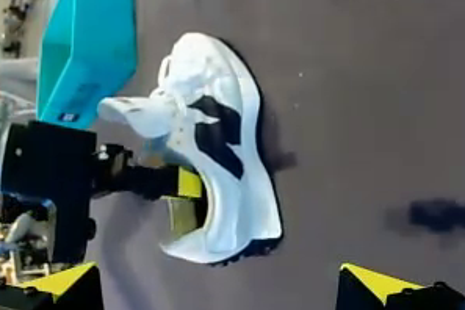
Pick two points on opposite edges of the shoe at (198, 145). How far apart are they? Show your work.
Physical size ≈ 22.4 cm
Opposite edges: (161, 65), (246, 246)
Size in the image = √((246 − 161)² + (246 − 65)²) = 200 px
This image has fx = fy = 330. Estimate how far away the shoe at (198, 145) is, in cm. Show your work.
Depth = focal length × physical size / size in the image = 330 × 22.4 / 200 = 37.0 cm
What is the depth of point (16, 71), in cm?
110.8
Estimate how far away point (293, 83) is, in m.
0.34
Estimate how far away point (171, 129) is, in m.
0.33
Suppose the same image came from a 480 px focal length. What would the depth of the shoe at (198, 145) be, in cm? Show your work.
Depth = focal length × physical size / size in the image = 480 × 22.4 / 200 = 53.8 cm
